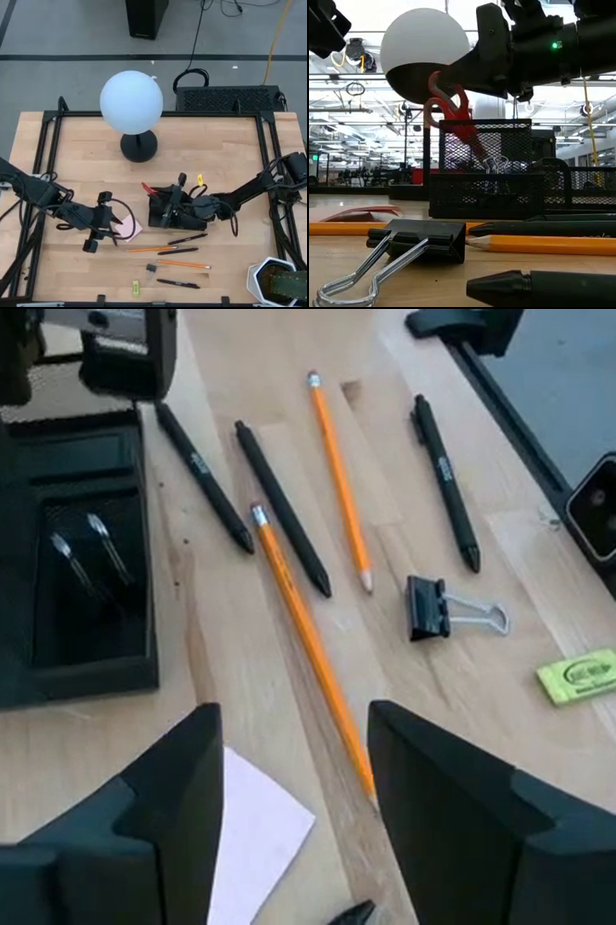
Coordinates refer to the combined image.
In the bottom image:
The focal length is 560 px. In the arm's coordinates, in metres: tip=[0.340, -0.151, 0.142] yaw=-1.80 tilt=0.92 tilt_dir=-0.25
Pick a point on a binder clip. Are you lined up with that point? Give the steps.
Binder clip: pixel (440, 609)
Where the gripper would land if lowered straight down: (258, 853)
Gap right in the image ≈ 0.094 m
Gap up in the image ≈ 0.115 m
Image right, in the arm's axes = (cos(yaw), sin(yaw)) = (cos(-1.80), sin(-1.80)) = (-0.227, -0.974)
Image up, in the arm's axes = (-sin(yaw), cos(yaw)) = (0.974, -0.227)
Move = gap right × image right + gap up × image up = 0.094 × (-0.227, -0.974) + 0.115 × (0.974, -0.227) = (0.091, -0.118) m
New position = tip + move = (0.340, -0.151) + (0.091, -0.118) = (0.431, -0.269) m
Distance to move = √(0.091² + (-0.118)²) = 0.149 m
Lined up (within 0.02 m)? 0.149 ≥ 0.02, so no
